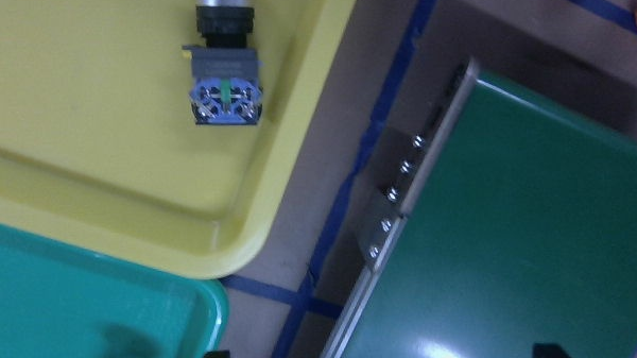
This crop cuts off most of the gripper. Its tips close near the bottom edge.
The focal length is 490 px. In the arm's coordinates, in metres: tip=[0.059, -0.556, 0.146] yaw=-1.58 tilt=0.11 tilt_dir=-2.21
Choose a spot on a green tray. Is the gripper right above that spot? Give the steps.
Green tray: at (76, 306)
Going straight down, the gripper lands at: (340, 232)
Offset right in the image ≈ -0.162 m
Offset up in the image ≈ -0.038 m
Image right, in the arm's axes = (cos(yaw), sin(yaw)) = (cos(-1.58), sin(-1.58)) = (-0.009, -1.000)
Image up, in the arm's axes = (-sin(yaw), cos(yaw)) = (1.000, -0.009)
Move = offset right · image right + offset up · image up = -0.162 · (-0.009, -1.000) + (-0.038) · (1.000, -0.009) = (-0.037, 0.162) m
New position = tip + move = (0.059, -0.556) + (-0.037, 0.162) = (0.022, -0.394) m
Distance to move = √((-0.037)² + 0.162²) = 0.166 m
Lined up (within 0.02 m)? 0.166 ≥ 0.02, so no
